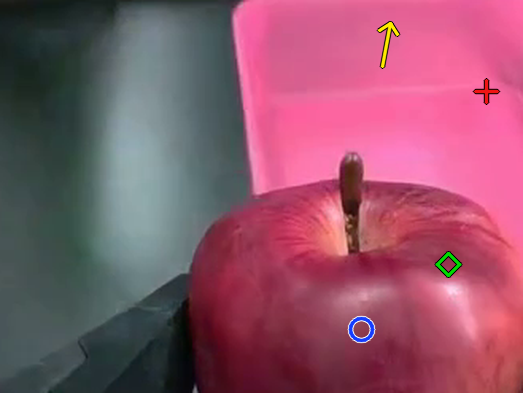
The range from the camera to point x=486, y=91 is 311 mm.
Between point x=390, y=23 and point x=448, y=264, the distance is 222 mm.
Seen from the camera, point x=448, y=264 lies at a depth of 78 mm.
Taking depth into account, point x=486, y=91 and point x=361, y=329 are 282 mm apart.
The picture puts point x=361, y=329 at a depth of 73 mm.
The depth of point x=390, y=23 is 271 mm.
